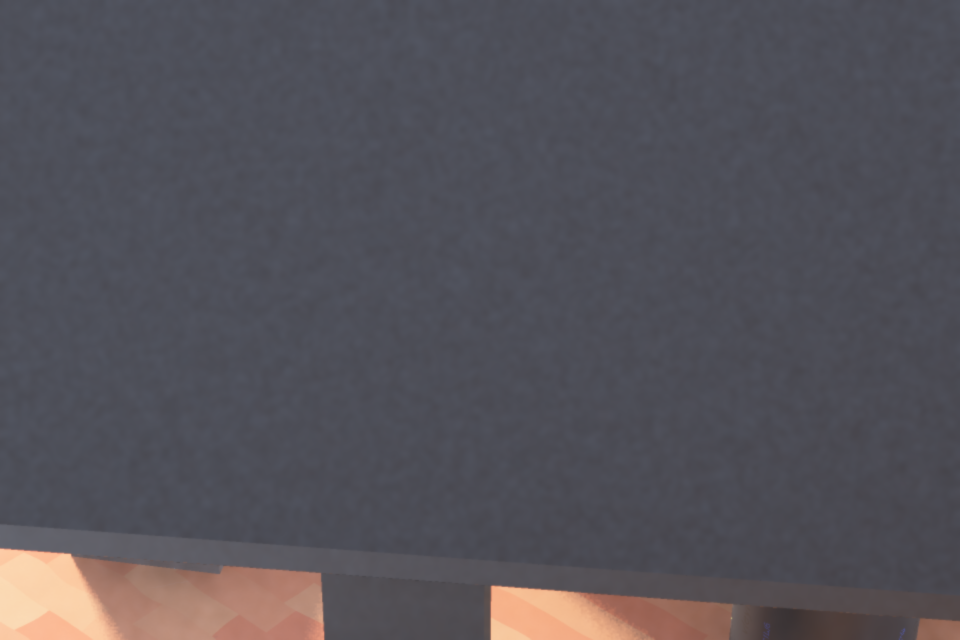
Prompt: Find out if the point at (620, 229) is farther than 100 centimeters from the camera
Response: no

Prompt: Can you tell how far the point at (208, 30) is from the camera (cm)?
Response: 54.1

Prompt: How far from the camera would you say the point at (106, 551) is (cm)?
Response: 65.1

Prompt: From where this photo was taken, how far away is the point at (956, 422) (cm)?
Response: 58.6

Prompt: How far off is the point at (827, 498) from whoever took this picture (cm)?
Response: 60.6

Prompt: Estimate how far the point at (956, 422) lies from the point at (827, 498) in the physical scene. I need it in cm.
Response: 4.7

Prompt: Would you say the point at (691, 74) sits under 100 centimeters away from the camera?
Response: yes

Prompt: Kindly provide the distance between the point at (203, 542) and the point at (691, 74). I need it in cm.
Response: 23.1

